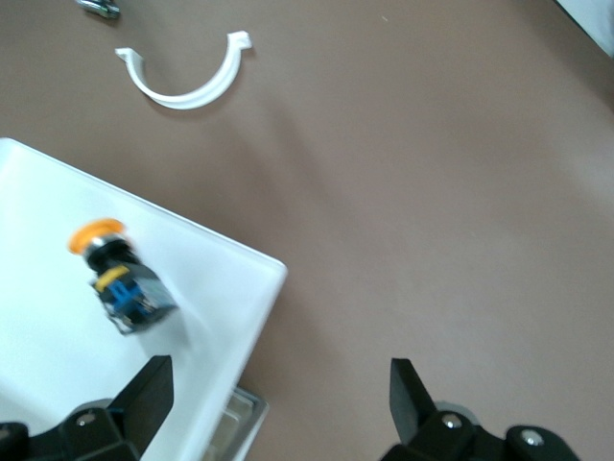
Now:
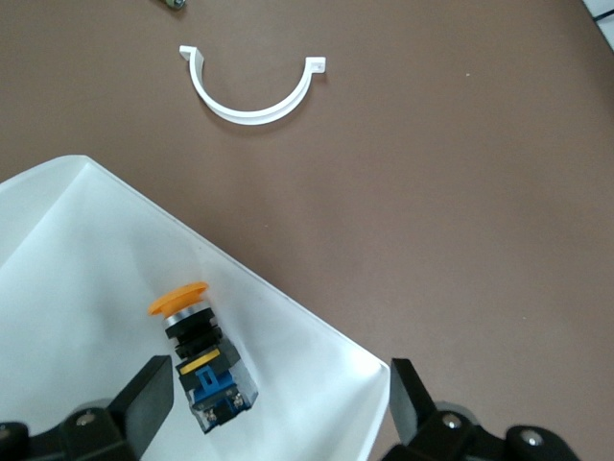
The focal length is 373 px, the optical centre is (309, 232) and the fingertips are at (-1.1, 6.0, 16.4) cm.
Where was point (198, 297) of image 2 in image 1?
[109, 231]
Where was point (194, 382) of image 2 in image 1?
[108, 295]
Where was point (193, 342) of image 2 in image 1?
[105, 264]
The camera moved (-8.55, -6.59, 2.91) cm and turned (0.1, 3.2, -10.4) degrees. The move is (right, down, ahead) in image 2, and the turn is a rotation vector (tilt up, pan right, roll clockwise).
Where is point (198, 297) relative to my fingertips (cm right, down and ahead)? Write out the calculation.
Same point in image 1: (109, 231)
Lens distortion: small
Without the rotation = (109, 231) rotated by (-0.1, -3.2, 10.4) degrees = (85, 192)
Shift in x = 85 - 198 = -113 px
Pixels from centre = 85 - 309 = -224 px
Depth = (focal length * move right - pixels from centre * move ahead) / shift = (373 * (-8.55) - (-224) * 2.91) / (-113) = (-3189.15 - (-651.84)) / (-113) = -2537.31 / (-113) = 22.5 cm
Right of the camera = (x - centre x) * depth / focal length = (198 - 309) * 22.5 / 373 = -6.7 cm
Down from the camera = (y - centre y) * depth / focal length = (297 - 232) * 22.5 / 373 = 3.9 cm
Offset = (right, down, depth) - fingertips = (-6.7, 3.9, 22.5) - (-1.1, 6.0, 16.4) = (-5.6, -2.1, 6.1) cm
Between the fingers? no
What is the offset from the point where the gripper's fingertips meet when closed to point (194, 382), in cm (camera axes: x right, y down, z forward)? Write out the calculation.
Same point in image 1: (108, 295)
Lens distortion: small
Without the rotation = (108, 295) rotated by (-0.1, -3.2, 10.4) degrees = (72, 257)
Shift in y = 257 - 382 = -125 px
Pixels from centre = 257 - 232 = 25 px
Depth = (focal length * move down - pixels from centre * move ahead) / shift = (373 * (-6.59) - 25 * 2.91) / (-125) = (-2458.07 - 72.75) / (-125) = -2530.82 / (-125) = 20.2 cm
Right of the camera = (x - centre x) * depth / focal length = (194 - 309) * 20.2 / 373 = -6.2 cm
Down from the camera = (y - centre y) * depth / focal length = (382 - 232) * 20.2 / 373 = 8.1 cm
Offset = (right, down, depth) - fingertips = (-6.2, 8.1, 20.2) - (-1.1, 6.0, 16.4) = (-5.1, 2.1, 3.8) cm
Between the fingers? no
